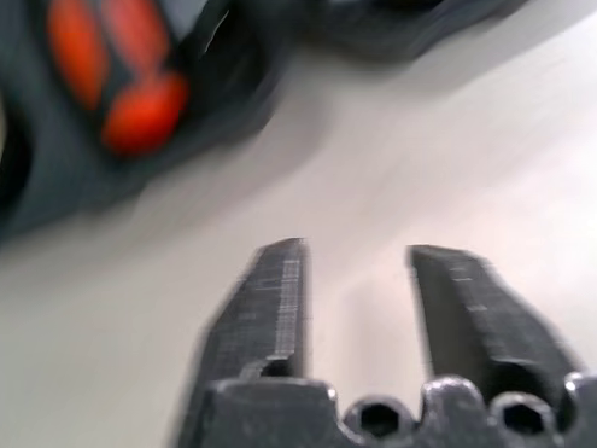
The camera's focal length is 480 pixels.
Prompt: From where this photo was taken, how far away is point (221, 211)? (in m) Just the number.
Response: 0.167

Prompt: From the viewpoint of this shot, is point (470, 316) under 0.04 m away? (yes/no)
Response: No.

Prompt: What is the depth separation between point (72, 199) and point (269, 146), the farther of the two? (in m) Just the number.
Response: 0.028

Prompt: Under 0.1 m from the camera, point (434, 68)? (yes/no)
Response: No.

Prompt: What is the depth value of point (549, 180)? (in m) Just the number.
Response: 0.171

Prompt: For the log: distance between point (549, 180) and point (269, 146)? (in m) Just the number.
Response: 0.102

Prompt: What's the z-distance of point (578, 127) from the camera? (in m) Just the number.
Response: 0.177

